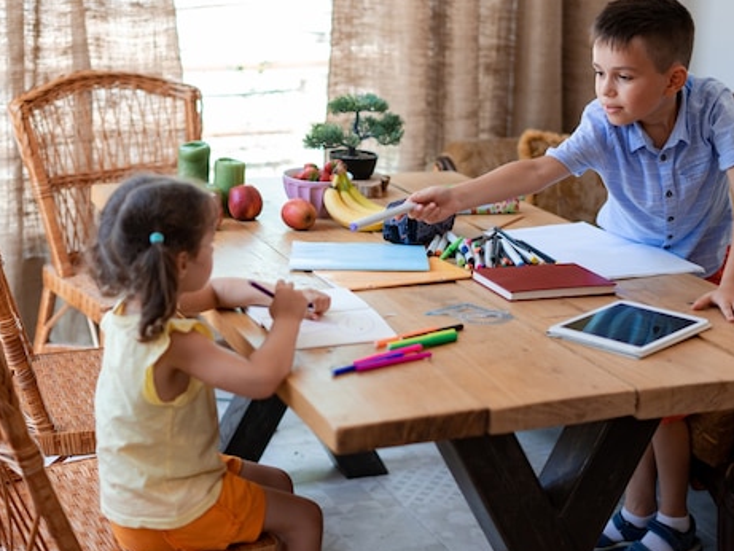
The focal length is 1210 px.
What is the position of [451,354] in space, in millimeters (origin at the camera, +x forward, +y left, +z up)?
(1826, -127, -119)

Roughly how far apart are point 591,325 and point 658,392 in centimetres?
26

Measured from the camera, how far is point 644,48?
2305mm

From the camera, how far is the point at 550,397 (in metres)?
1.66

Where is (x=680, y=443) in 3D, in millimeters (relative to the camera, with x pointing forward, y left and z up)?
(2603, -672, -360)

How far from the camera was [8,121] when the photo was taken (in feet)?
10.6

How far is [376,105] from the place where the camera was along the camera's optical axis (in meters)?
2.74

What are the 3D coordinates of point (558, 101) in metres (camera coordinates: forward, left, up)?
(3.93, -0.62, 0.57)

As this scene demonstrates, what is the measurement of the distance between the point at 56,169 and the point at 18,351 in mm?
1210

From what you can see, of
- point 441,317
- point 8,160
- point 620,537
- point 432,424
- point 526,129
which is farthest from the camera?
point 526,129

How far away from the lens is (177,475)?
1.77m

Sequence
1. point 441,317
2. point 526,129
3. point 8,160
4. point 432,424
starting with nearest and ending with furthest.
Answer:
1. point 432,424
2. point 441,317
3. point 8,160
4. point 526,129

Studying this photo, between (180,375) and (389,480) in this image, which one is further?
(389,480)

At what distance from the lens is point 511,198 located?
257cm

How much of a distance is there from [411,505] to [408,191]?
29.7 inches

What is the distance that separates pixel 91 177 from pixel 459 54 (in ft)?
4.03

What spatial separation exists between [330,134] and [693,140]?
0.78 m

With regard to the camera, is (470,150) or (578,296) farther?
(470,150)

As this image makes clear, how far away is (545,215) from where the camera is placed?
2738 mm

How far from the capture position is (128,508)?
5.77 feet

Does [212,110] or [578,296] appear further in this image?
[212,110]

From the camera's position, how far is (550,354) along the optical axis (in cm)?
184

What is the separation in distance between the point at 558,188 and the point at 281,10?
1006 mm
